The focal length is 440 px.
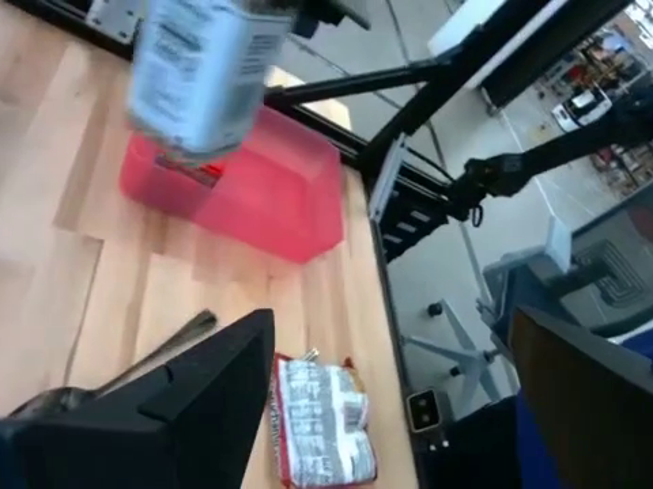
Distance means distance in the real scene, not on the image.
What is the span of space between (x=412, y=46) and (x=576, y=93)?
8.168 feet

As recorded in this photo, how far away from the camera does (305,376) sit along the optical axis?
1.460 ft

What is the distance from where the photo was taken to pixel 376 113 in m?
2.859

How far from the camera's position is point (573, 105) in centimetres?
522.9

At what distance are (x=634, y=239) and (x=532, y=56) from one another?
3620 mm

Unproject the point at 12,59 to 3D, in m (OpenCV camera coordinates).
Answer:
(-0.327, -0.194, 0.481)

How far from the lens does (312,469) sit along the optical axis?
392 mm

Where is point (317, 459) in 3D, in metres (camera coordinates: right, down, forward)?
(-0.008, 0.197, 0.400)

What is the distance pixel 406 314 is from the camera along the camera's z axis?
203.9cm

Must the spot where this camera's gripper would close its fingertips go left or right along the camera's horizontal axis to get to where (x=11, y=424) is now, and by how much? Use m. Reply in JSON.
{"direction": "left", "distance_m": 0.043}

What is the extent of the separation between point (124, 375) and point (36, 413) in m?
0.067

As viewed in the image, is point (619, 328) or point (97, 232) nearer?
point (97, 232)

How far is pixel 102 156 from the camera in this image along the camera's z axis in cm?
48.0

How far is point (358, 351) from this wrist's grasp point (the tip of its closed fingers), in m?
0.453

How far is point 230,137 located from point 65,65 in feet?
1.385

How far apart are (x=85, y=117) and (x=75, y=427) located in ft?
1.744

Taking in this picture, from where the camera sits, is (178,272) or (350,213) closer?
(178,272)

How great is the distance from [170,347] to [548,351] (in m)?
0.382

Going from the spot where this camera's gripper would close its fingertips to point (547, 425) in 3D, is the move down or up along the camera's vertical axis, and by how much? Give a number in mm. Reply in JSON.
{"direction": "down", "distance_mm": 17}

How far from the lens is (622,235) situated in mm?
1514

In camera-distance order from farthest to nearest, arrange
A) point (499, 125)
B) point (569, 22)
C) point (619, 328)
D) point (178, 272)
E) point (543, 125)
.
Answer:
point (543, 125) > point (499, 125) > point (569, 22) > point (619, 328) > point (178, 272)

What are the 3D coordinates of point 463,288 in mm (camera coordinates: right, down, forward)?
(783, 253, 2470)

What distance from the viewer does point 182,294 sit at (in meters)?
0.448

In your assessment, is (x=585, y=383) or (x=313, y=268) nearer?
(x=585, y=383)

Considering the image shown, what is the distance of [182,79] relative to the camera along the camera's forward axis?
18.6 centimetres

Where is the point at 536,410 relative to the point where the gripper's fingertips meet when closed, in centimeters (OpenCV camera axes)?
(2.8, 1.6, -1.7)

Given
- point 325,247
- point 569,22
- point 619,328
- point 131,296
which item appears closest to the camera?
point 131,296
